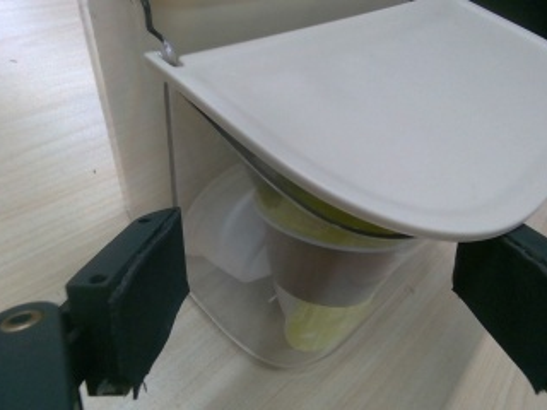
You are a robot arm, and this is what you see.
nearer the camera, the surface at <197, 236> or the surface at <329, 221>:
The surface at <329, 221>
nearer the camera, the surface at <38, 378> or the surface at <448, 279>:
The surface at <38, 378>
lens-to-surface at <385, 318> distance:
195 mm
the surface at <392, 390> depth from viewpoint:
171 mm
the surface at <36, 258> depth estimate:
185 mm
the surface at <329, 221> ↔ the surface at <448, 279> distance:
156 mm
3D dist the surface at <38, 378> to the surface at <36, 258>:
158 mm
